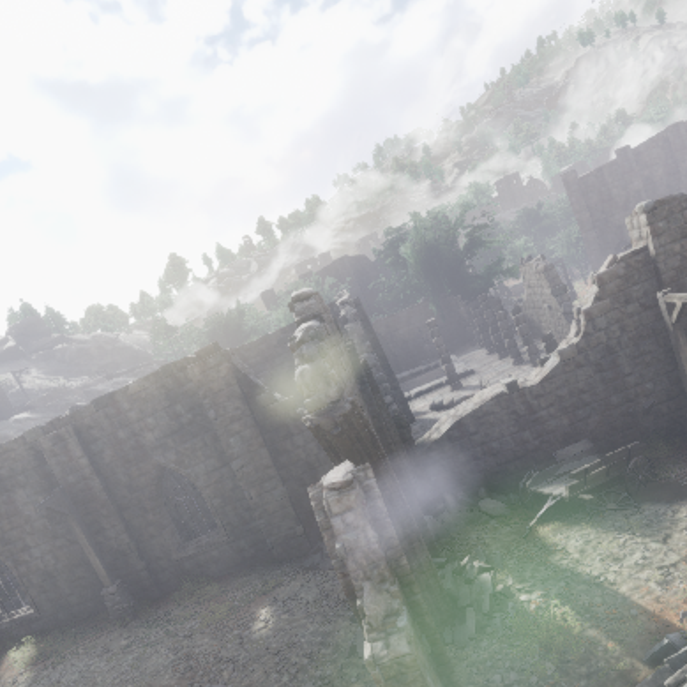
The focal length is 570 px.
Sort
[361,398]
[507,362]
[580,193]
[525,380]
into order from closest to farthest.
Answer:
1. [361,398]
2. [525,380]
3. [507,362]
4. [580,193]

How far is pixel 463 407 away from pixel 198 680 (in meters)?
11.0

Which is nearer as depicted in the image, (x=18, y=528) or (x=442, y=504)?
(x=442, y=504)

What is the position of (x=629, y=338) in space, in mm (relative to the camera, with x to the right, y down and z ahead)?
(8688, -40, 17200)

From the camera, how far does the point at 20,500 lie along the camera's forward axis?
18.7m

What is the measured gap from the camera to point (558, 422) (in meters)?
17.5

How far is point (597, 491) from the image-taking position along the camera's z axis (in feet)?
50.6

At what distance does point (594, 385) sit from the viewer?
57.0ft

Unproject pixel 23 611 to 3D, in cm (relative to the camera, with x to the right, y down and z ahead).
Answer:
(-1141, 964, 1910)

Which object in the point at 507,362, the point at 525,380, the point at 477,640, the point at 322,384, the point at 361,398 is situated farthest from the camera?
the point at 507,362

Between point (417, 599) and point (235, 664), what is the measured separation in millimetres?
7456

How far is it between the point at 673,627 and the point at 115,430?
16193 millimetres

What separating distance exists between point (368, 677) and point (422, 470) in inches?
292

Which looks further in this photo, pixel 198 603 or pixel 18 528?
pixel 18 528

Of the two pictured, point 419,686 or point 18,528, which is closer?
point 419,686

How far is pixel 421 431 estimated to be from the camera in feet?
81.1

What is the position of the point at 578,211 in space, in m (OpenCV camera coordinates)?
(23.17, -12.46, 57.90)

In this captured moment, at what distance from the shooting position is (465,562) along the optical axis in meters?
13.1

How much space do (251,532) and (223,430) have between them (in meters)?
3.69

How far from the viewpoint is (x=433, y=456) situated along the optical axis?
1772 centimetres

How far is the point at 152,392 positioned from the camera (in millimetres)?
18089

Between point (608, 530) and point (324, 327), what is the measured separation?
337 inches

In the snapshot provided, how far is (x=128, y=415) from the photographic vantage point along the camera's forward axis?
18204 mm
